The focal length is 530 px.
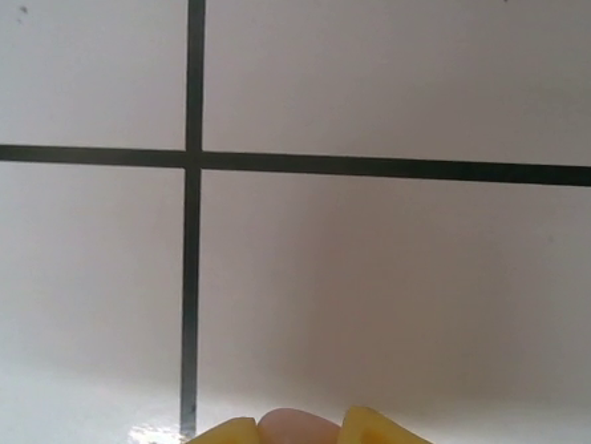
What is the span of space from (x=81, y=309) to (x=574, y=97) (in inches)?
4.54

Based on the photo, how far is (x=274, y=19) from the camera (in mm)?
111

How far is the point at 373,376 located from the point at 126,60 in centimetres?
8.8

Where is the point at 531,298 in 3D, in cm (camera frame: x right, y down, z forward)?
(4.8, 1.6, 10.7)

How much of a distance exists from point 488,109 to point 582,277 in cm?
3.9

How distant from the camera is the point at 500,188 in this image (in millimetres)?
107

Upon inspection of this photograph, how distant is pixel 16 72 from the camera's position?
0.394 ft

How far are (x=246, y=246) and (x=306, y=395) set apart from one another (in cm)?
3.6

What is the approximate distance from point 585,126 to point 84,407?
0.127 m

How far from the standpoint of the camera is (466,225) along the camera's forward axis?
10.8 cm

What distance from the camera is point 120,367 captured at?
122 millimetres

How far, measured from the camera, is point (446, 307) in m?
0.110

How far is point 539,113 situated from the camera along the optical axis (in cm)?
10.5

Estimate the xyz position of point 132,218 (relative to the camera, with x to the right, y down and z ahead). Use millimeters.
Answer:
(-37, -1, 119)

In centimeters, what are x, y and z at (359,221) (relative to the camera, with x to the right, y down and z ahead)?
(1.3, 0.0, 11.1)

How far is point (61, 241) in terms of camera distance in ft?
0.399

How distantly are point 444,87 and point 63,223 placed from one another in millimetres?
89

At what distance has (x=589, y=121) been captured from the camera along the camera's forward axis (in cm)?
10.4
